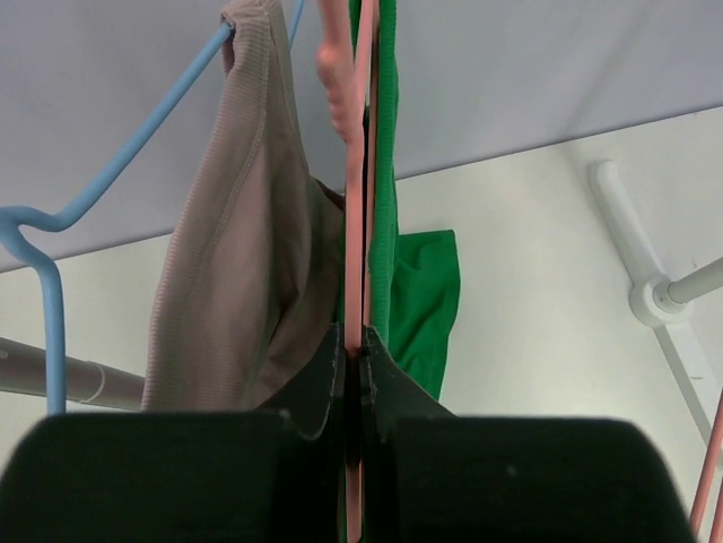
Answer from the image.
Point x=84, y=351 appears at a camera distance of 51 cm.
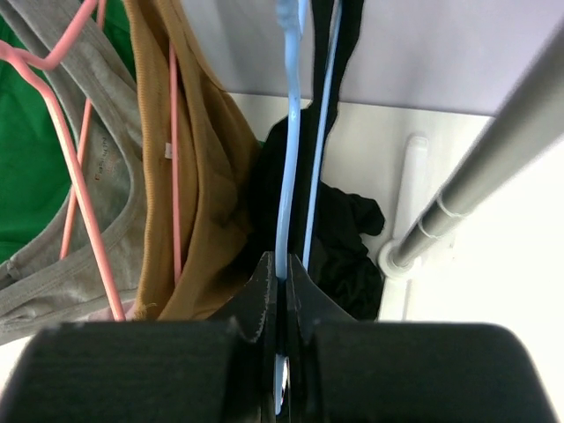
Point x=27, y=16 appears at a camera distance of 20 cm.
